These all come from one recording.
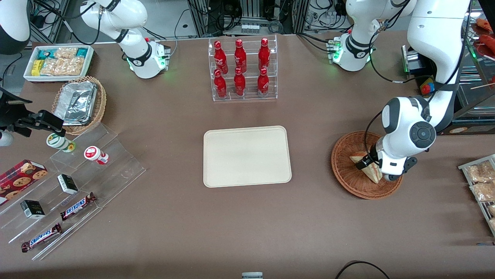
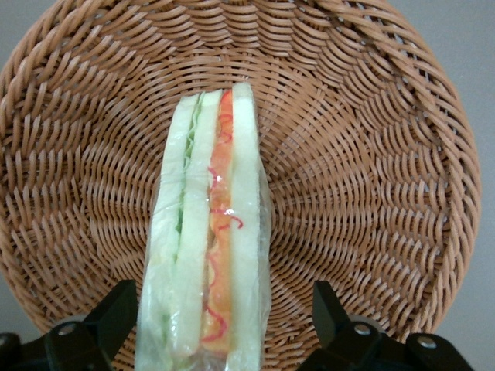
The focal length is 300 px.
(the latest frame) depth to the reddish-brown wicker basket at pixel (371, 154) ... 204 mm
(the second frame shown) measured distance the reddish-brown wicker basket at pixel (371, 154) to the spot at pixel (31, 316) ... 255 mm
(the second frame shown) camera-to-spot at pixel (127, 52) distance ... 182 mm
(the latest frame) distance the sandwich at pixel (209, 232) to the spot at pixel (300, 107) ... 111 mm
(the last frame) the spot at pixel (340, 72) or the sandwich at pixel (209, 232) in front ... The sandwich at pixel (209, 232)
